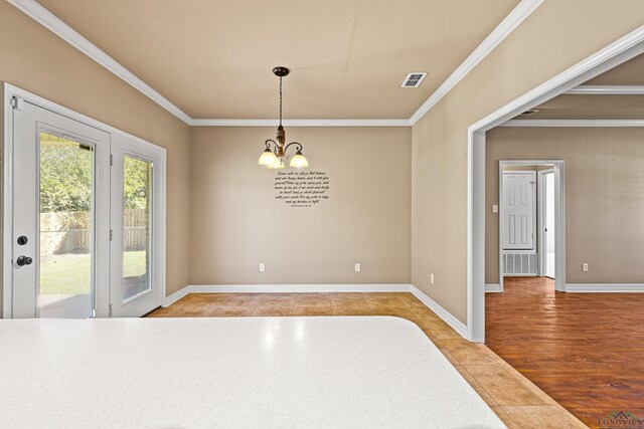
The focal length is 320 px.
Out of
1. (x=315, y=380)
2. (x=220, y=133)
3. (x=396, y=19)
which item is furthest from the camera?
(x=220, y=133)

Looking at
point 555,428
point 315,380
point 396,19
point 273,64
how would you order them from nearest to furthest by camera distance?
point 315,380, point 555,428, point 396,19, point 273,64

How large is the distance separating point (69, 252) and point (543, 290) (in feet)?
20.7

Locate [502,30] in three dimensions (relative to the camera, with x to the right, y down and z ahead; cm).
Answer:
(142, -145, 252)

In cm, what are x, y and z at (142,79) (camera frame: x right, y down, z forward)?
(-198, -149, 355)

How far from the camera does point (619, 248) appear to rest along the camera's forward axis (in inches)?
203

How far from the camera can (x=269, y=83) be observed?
3643 mm

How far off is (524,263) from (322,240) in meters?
4.14

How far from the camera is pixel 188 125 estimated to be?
502 cm

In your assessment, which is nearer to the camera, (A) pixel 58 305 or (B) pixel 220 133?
(A) pixel 58 305

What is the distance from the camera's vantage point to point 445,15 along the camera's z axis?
2420 mm

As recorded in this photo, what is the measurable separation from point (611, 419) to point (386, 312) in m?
2.31

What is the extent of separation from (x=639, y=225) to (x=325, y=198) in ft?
16.5

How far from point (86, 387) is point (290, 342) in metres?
0.40

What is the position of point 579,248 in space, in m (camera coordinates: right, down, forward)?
(4.17, 0.56, 5.21)

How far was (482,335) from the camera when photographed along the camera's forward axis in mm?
3133

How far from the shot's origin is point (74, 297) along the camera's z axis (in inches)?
108

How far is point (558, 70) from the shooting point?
2.00 metres

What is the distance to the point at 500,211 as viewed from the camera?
17.1 ft

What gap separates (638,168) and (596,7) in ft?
16.4

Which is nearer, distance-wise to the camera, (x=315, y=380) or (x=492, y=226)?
(x=315, y=380)

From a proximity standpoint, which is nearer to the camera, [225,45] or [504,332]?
[225,45]

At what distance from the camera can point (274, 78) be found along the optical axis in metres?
3.52
